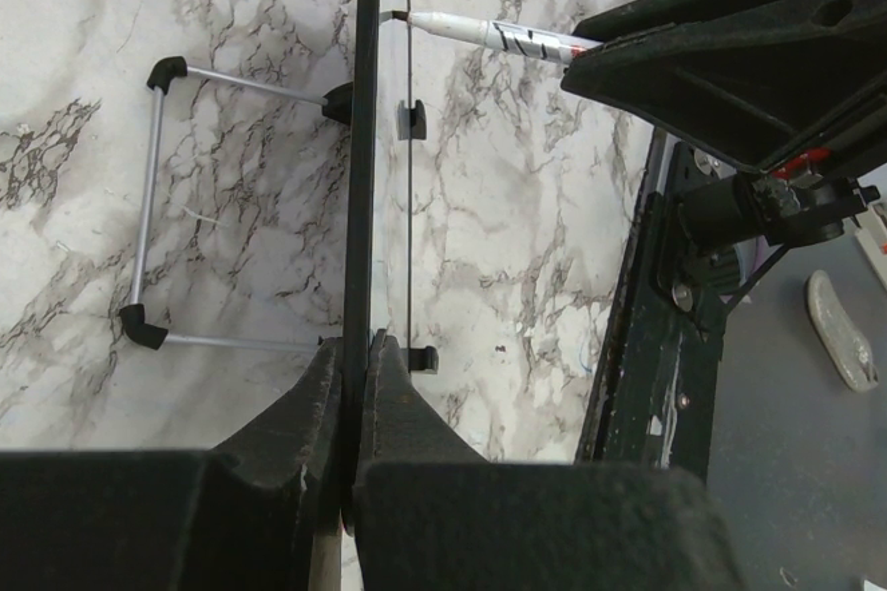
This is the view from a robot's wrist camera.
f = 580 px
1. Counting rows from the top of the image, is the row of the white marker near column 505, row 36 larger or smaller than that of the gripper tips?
smaller
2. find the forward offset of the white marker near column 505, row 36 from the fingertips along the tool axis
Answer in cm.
12.0
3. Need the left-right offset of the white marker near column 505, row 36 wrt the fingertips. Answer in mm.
right by 51
